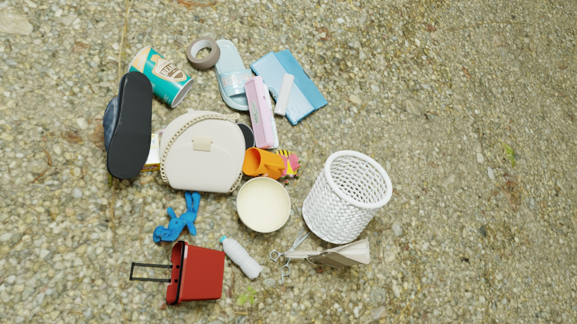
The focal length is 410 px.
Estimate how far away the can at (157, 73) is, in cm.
112.8
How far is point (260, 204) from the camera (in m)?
1.090
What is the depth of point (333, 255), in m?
1.065
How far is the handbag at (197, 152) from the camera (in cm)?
107.1
